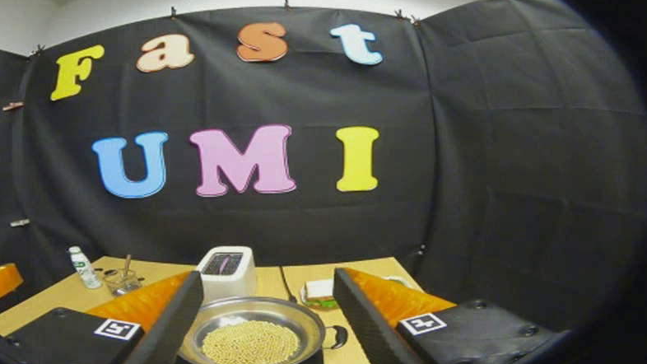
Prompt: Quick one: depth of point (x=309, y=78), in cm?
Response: The camera is 85.7 cm from point (x=309, y=78).

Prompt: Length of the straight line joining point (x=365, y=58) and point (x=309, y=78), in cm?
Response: Around 27.2 cm.

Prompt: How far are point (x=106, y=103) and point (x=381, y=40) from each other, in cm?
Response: Roughly 120.7 cm in a straight line.

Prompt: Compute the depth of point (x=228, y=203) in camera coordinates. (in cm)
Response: I'd say 86.6 cm.

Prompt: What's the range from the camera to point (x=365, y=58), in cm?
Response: 88.2 cm from the camera.

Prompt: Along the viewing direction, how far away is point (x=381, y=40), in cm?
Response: About 88.4 cm from the camera.

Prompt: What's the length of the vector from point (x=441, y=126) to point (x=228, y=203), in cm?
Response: Straight line: 93.6 cm.

